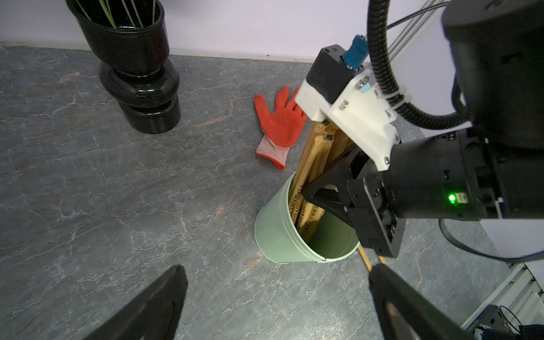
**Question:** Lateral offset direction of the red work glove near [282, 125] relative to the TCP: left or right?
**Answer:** right

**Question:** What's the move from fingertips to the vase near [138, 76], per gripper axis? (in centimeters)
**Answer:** left by 18.5 centimeters, then up by 7.5 centimeters, then forward by 22.2 centimeters

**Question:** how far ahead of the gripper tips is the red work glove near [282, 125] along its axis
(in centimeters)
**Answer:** roughly 37.4 centimeters

